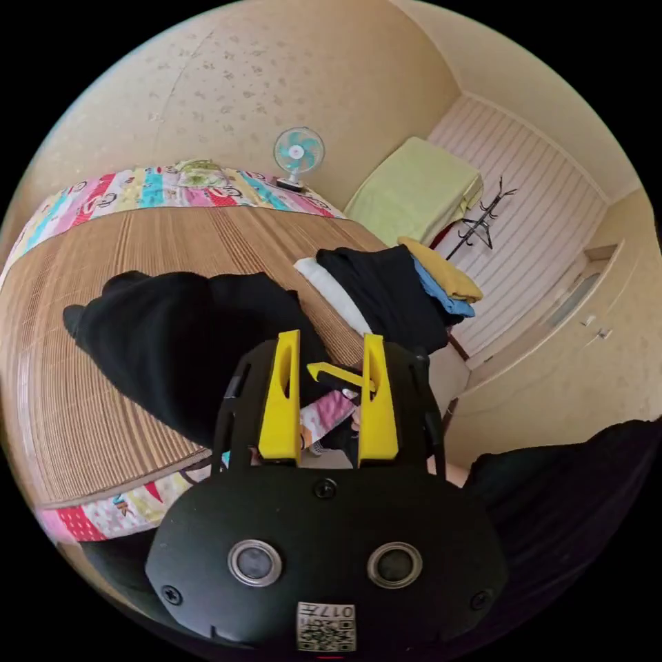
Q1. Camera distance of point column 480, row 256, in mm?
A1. The camera is 1684 mm from point column 480, row 256.

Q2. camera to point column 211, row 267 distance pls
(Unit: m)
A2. Around 0.395 m.

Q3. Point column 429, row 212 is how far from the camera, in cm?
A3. I'd estimate 150.2 cm.

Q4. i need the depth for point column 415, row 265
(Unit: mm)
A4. Maybe 538 mm.

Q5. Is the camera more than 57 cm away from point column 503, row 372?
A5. yes

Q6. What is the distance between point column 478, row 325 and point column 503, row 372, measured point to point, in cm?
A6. They're about 101.7 cm apart.

